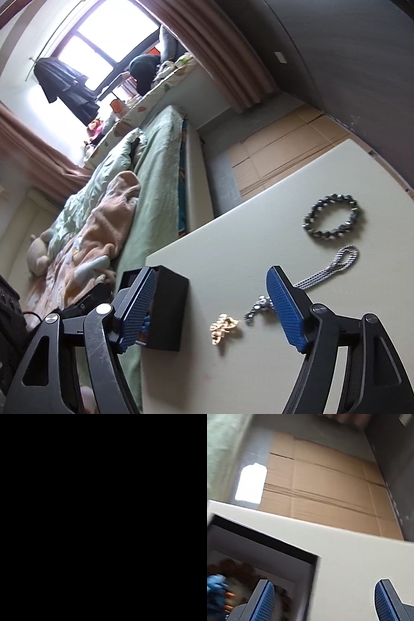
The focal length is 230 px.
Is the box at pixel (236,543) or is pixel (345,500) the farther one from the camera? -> pixel (345,500)
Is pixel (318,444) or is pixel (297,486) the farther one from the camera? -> pixel (318,444)
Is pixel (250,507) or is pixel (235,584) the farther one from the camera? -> pixel (250,507)
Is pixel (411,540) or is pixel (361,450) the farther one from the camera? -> pixel (361,450)
